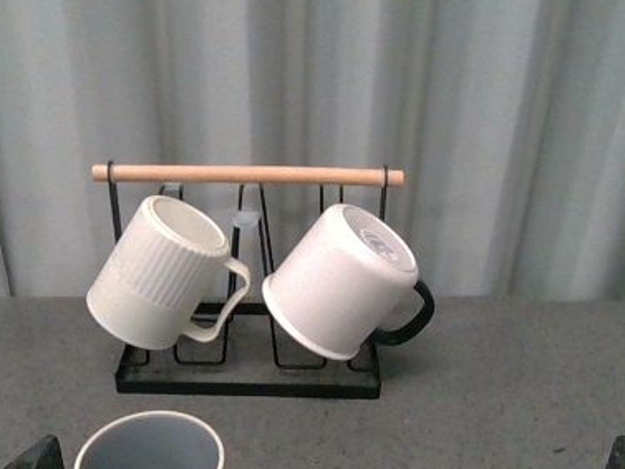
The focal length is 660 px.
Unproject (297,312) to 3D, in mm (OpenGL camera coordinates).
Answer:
(-11, -58, -487)

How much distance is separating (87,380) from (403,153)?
377mm

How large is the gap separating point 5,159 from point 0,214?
0.203 ft

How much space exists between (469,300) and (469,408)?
19.2 centimetres

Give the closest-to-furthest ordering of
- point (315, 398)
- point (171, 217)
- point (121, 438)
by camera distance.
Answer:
1. point (121, 438)
2. point (171, 217)
3. point (315, 398)

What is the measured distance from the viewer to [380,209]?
0.545 m

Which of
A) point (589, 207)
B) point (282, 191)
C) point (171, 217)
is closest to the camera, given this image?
point (171, 217)

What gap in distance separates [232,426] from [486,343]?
26.8 cm

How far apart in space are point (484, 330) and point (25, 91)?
492 mm

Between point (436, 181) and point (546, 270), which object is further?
point (546, 270)

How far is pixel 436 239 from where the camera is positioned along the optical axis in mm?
724

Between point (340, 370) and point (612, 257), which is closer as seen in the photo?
point (340, 370)

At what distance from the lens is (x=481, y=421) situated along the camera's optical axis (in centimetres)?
53.3

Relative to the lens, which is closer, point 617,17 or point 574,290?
point 617,17

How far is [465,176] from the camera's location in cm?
68.7

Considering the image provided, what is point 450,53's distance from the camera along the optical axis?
25.64 inches

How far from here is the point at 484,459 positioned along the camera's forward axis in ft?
1.615

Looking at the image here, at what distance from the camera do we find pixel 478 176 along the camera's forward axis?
26.83 inches

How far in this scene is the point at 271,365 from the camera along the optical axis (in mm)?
587

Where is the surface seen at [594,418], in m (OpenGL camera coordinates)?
(0.232, -0.152, -0.544)

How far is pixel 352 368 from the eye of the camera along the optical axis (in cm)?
58.4

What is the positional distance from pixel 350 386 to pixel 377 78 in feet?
0.923

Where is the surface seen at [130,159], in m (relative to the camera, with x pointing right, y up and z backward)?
(-0.175, 0.071, -0.634)
